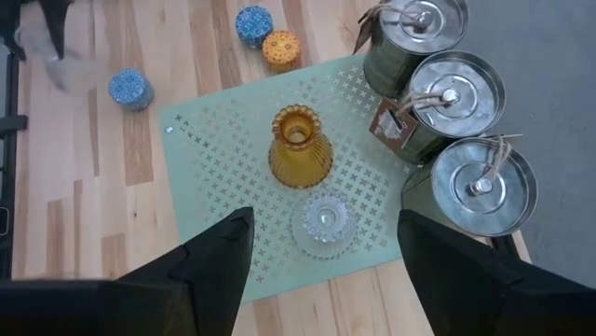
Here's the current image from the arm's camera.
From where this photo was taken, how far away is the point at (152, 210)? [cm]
47 cm

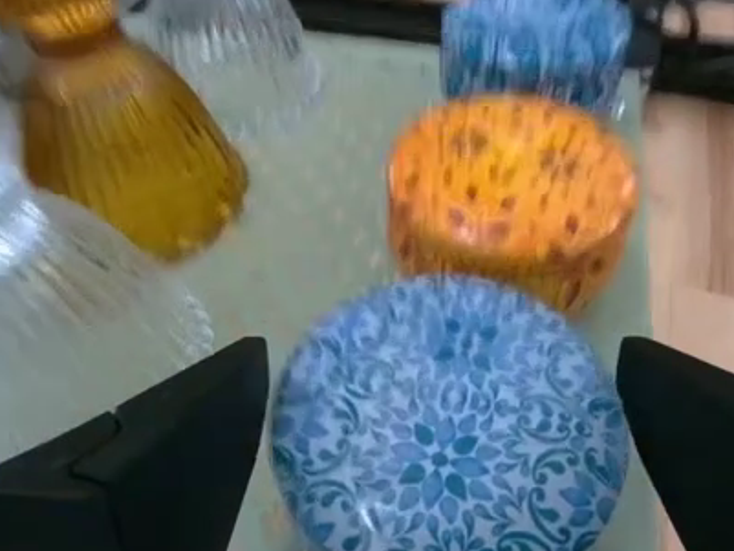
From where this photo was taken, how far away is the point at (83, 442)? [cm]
7 cm

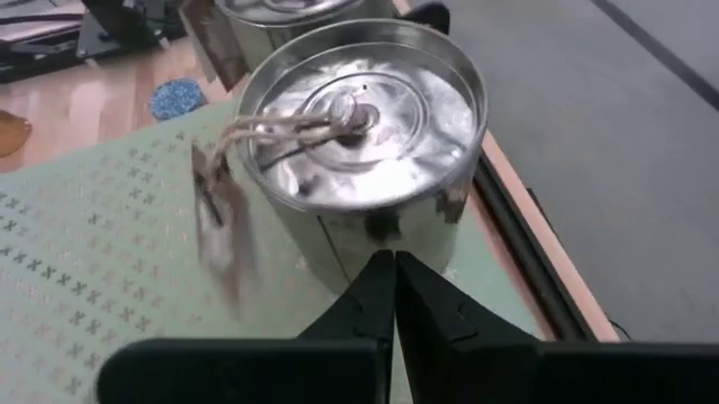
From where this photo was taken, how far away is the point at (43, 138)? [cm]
48 cm

